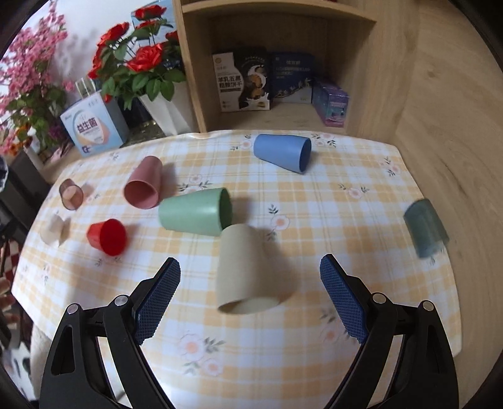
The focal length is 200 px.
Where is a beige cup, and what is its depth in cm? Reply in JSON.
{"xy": [247, 284], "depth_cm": 18.8}
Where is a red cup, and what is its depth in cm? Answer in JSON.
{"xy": [107, 236], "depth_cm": 26.6}
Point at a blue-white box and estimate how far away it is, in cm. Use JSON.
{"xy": [96, 126], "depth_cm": 50.6}
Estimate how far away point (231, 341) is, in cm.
20.6
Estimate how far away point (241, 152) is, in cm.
43.2
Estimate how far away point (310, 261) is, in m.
0.27
